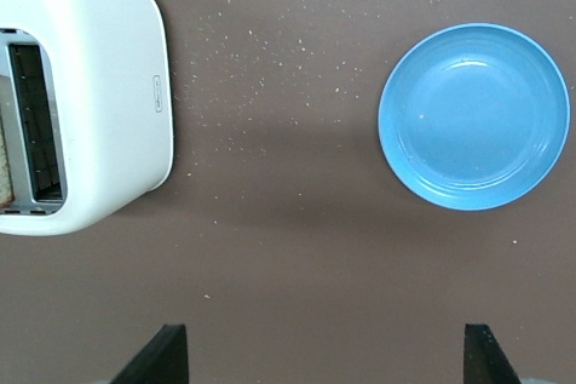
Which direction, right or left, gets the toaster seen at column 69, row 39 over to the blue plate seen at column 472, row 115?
Right

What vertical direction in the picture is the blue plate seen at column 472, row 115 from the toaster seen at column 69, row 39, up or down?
Down

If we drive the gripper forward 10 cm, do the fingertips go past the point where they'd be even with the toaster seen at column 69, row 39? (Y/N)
N

